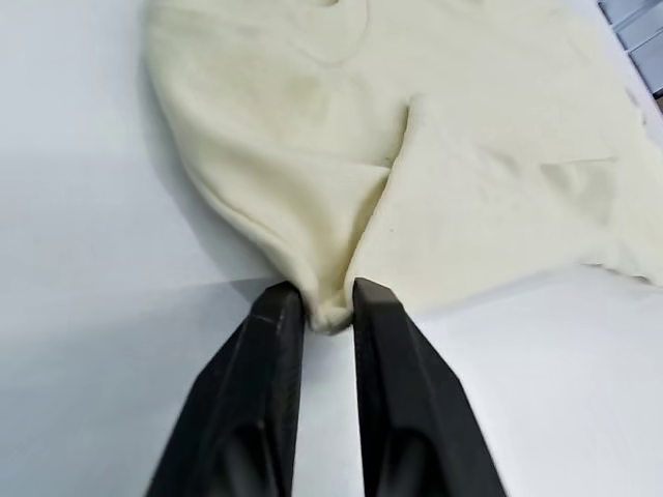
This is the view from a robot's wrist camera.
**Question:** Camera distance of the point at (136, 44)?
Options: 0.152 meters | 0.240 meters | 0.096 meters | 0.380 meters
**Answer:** 0.096 meters

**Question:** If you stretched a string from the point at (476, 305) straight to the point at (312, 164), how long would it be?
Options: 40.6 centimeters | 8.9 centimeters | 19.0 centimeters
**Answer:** 8.9 centimeters

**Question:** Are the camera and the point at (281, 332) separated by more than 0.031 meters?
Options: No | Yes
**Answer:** Yes

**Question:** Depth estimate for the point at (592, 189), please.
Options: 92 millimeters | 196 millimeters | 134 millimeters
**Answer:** 196 millimeters

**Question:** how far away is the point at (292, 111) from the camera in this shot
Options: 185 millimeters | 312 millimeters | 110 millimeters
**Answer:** 110 millimeters

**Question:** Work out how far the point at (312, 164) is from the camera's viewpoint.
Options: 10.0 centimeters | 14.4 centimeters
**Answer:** 10.0 centimeters

